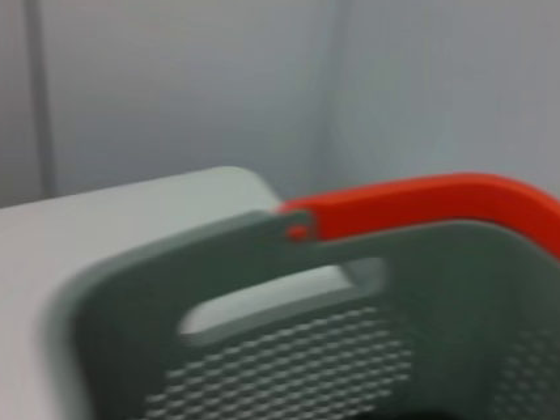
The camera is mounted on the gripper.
In this photo, of pixel (175, 147) and the bin at (234, 353), the one closer to the camera is the bin at (234, 353).
The photo places pixel (13, 106) at a depth of 73.0 centimeters.
From the viewpoint of this photo, pixel (46, 87) is 73.2 centimeters away.
Between the bin at (234, 353) and pixel (13, 106), the distance is 43.0 centimeters.
Pixel (438, 186) lies at roughly 40.0 centimeters from the camera.
The vector from pixel (525, 300) to pixel (175, 147) has a length of 46.8 centimeters.
Going straight from pixel (46, 87) to pixel (438, 178) covers 44.2 centimeters.
